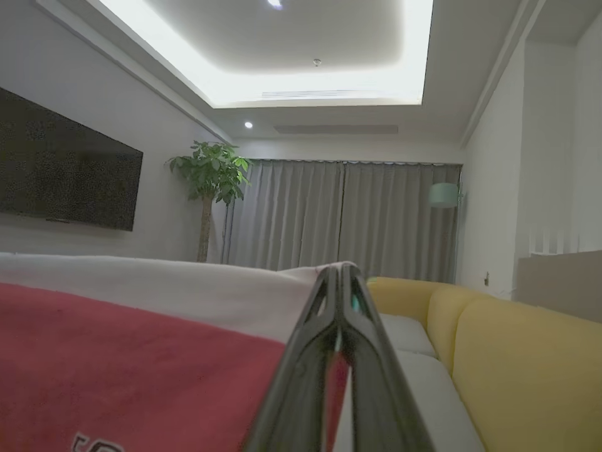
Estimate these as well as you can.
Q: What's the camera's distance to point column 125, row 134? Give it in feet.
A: 9.4 feet
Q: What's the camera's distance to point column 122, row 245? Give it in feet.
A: 9.2 feet
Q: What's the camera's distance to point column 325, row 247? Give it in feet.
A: 12.5 feet
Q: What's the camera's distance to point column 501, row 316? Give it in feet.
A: 3.0 feet
